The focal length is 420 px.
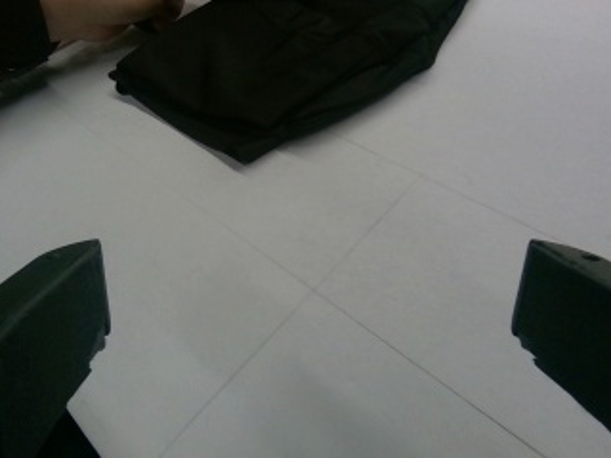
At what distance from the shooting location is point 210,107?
10.21 inches

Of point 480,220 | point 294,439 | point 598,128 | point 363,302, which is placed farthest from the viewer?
point 598,128

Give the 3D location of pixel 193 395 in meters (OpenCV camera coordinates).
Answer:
(-0.046, 0.068, 0.165)

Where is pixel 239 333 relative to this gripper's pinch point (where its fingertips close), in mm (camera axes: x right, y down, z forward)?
(-28, 37, 68)

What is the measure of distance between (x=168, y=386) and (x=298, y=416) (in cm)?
5.5

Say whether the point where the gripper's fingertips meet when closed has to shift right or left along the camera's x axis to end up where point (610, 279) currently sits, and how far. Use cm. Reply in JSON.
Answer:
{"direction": "right", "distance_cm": 5.5}

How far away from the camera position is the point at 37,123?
284mm

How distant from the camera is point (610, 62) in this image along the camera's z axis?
0.932 feet

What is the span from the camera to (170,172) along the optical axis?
0.804 ft

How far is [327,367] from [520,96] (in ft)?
0.691

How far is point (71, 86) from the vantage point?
309 millimetres

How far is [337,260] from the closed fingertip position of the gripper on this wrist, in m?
0.091

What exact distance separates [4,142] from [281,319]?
0.795ft

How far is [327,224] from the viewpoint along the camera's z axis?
21.5cm

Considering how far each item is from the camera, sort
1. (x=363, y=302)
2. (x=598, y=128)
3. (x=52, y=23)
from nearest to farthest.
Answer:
(x=363, y=302)
(x=598, y=128)
(x=52, y=23)

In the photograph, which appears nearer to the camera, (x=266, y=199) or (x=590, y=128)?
(x=266, y=199)

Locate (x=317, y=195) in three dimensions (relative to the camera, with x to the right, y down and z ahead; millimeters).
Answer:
(6, -18, 227)

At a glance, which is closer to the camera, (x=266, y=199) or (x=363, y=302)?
(x=363, y=302)

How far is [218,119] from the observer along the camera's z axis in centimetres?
25.5

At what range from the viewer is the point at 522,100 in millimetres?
266

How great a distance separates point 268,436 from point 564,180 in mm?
193

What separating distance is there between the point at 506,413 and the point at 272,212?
5.33 inches

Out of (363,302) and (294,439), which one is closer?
(294,439)

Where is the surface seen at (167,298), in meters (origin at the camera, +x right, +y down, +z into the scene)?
(-0.066, 0.033, 0.193)

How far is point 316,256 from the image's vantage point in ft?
0.668

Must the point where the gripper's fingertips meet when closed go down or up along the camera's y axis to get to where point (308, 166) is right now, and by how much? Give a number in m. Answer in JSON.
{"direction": "up", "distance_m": 0.044}

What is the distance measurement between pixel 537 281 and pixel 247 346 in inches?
4.73
